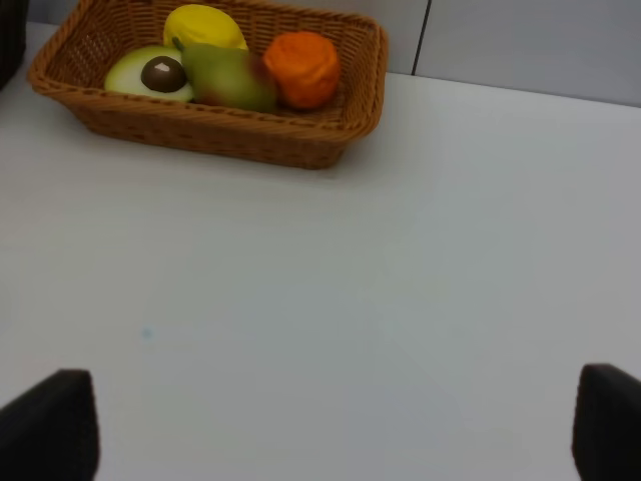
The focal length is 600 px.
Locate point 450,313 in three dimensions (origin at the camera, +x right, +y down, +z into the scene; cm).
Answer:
(9.9, 5.2, 45.7)

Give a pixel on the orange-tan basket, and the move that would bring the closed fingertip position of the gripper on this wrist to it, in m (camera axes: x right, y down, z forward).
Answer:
(201, 131), offset (-0.104, -0.126, 0.394)

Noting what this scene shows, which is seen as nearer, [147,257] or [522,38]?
[147,257]

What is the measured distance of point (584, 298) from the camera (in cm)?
47.8

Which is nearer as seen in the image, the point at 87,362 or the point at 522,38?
the point at 87,362

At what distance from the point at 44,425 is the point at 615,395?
95mm

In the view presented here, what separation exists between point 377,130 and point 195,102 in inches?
7.06

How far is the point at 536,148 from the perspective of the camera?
0.603 m

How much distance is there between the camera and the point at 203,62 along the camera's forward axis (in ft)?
1.711

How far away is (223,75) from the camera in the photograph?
1.663 ft

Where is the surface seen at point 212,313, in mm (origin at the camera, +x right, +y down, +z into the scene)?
(-77, 50, 439)

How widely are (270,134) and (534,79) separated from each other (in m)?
0.330

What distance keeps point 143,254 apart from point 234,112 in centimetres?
13.4

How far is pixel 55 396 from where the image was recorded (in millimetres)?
102

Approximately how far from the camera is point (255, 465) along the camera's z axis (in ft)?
1.209

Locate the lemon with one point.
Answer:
[205, 24]

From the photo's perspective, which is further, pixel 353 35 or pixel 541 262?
pixel 353 35

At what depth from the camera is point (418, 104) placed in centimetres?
63.7

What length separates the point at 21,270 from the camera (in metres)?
0.452
